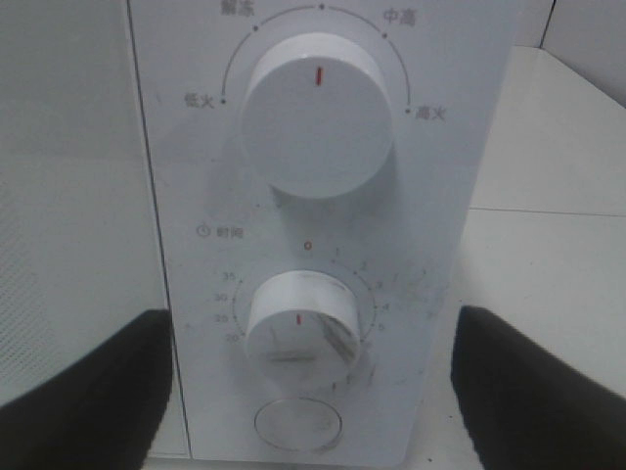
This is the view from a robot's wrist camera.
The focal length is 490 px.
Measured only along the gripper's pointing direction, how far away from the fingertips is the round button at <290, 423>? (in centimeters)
5.6
